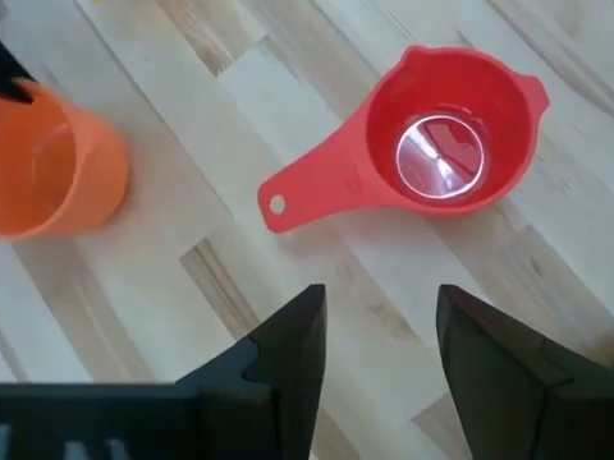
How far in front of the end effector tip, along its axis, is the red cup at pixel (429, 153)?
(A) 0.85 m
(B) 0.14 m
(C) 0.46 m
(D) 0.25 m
(B) 0.14 m
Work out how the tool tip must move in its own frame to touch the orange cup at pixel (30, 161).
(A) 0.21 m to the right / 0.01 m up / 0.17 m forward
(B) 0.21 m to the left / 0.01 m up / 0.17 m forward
(B) 0.21 m to the left / 0.01 m up / 0.17 m forward
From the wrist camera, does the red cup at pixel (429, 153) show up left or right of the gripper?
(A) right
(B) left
(A) right
